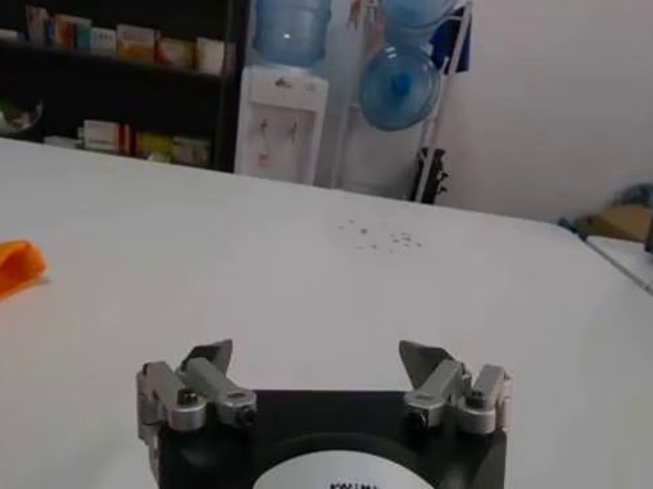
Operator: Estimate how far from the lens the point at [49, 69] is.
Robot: 1.72 metres
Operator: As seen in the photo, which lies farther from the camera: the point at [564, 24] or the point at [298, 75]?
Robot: the point at [564, 24]
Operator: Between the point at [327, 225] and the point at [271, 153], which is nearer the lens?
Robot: the point at [327, 225]
